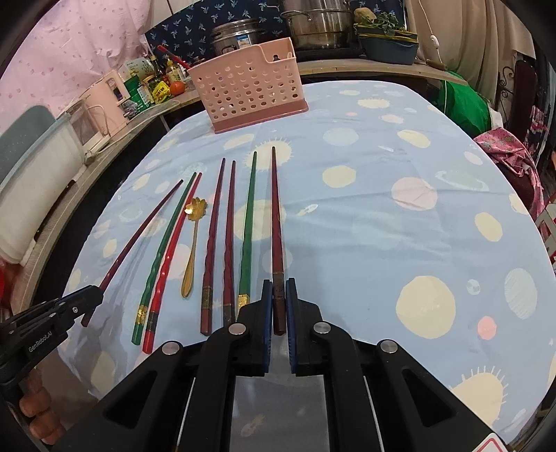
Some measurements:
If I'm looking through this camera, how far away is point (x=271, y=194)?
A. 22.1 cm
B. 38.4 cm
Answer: A
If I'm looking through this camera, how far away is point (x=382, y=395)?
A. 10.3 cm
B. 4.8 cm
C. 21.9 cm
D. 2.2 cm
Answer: B
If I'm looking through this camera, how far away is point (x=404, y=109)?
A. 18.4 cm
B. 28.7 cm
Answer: B
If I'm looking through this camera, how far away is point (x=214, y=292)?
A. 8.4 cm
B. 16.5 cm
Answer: B
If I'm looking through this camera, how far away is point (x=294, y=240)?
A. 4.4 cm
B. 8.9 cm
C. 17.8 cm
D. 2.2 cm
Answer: C
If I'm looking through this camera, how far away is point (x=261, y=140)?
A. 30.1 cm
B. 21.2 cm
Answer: A
